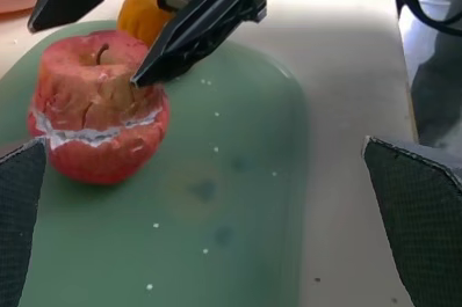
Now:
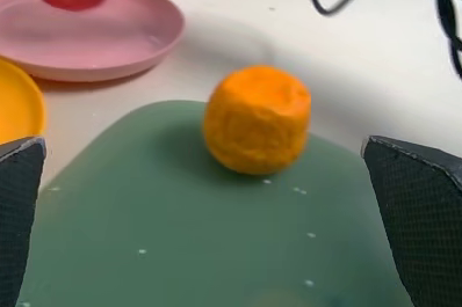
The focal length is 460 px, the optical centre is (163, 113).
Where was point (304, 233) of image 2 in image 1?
[212, 114]
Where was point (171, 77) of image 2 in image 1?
hidden
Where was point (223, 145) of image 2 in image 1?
hidden
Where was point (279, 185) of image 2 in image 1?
[189, 80]
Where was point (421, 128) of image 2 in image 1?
[310, 23]
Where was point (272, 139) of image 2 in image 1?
hidden
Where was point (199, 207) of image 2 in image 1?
hidden
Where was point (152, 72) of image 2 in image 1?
out of view
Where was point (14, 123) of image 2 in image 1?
out of view
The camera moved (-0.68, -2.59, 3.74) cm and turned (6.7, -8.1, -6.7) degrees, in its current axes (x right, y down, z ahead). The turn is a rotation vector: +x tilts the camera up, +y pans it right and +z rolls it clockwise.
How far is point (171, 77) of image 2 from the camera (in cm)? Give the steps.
In image 1: hidden, so can't triangulate
Estimated depth ≈ 38.5 cm
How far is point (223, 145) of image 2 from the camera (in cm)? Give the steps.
In image 1: hidden, so can't triangulate
Estimated depth ≈ 27.2 cm
